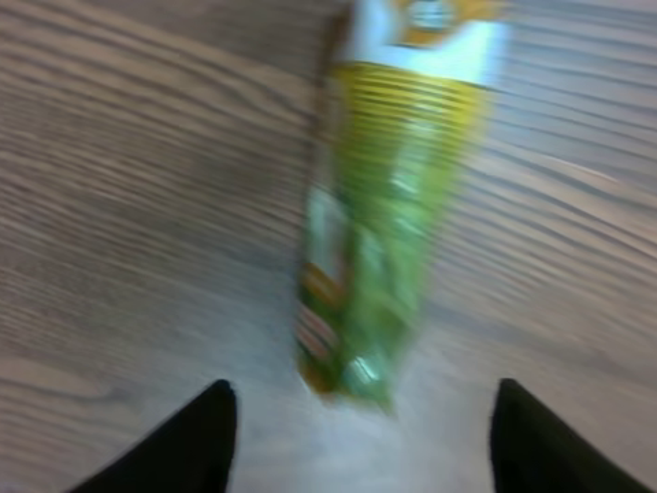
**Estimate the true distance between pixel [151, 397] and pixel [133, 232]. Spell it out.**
Eight centimetres

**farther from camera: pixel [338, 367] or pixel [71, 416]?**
Pixel [71, 416]

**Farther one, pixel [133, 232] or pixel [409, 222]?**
Pixel [133, 232]

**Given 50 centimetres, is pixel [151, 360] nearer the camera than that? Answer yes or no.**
Yes

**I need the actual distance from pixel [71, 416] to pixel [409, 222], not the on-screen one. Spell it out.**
Twenty centimetres

